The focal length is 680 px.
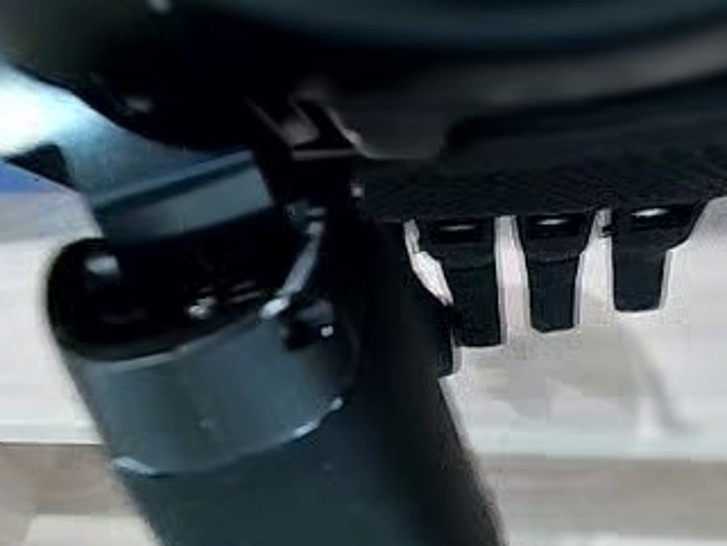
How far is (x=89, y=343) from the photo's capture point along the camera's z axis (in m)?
0.073

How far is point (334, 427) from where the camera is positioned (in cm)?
7.3

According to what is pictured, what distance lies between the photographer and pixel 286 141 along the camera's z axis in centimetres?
6.6

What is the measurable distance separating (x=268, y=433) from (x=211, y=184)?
2.5 cm

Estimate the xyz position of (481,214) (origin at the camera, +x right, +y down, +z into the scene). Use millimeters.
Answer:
(14, -7, 79)

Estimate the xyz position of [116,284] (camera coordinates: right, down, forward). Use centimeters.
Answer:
(-2.4, 0.2, 7.5)

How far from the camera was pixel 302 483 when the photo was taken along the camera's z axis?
2.94 inches

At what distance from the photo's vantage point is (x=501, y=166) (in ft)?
0.217

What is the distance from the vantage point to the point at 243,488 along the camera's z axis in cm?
7.4

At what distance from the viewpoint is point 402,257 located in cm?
8.4

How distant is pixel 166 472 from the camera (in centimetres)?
7.4

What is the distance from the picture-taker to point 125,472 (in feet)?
0.248

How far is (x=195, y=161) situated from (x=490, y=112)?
0.090 ft

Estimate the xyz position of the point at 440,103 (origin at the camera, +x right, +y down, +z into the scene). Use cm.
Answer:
(0.6, -1.3, 5.7)

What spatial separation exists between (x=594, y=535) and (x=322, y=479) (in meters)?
0.563

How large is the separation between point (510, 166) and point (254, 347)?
30mm
